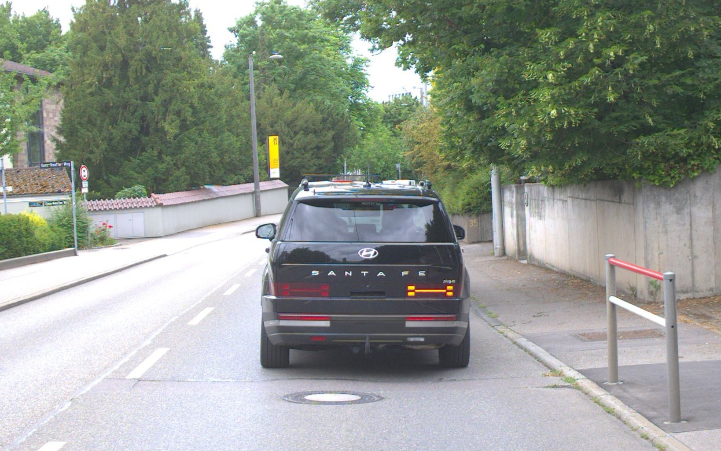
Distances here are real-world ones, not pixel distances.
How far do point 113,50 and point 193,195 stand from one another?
887 cm

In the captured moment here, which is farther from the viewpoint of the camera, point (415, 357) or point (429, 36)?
point (429, 36)

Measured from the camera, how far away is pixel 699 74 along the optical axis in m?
18.6

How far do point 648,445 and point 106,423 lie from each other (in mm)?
3792

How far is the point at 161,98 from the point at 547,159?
5562 centimetres

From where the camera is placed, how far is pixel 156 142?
7390 cm

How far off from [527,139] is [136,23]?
54296 millimetres

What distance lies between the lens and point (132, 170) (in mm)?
76474

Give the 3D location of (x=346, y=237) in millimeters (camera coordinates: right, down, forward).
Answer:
(-119, 100, 13164)

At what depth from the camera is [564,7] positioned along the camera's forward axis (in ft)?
64.0

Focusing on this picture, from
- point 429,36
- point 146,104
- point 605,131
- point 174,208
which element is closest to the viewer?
point 605,131

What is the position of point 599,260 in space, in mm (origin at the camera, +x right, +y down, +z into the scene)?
(3682, 532, 23301)

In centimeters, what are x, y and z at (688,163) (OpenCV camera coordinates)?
(409, -77, 1886)

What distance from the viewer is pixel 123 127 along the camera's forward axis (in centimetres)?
7302

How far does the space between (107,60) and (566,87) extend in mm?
56217

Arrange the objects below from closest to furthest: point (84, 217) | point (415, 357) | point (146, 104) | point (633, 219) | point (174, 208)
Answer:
1. point (415, 357)
2. point (633, 219)
3. point (84, 217)
4. point (174, 208)
5. point (146, 104)

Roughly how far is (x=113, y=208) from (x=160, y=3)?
47.4ft

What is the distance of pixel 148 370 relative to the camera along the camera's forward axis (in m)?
14.0

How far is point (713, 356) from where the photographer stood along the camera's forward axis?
1402cm

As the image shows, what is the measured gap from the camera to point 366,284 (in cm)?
1249

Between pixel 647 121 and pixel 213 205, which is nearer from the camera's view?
pixel 647 121

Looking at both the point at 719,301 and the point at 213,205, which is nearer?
the point at 719,301

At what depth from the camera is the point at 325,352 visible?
12588 millimetres
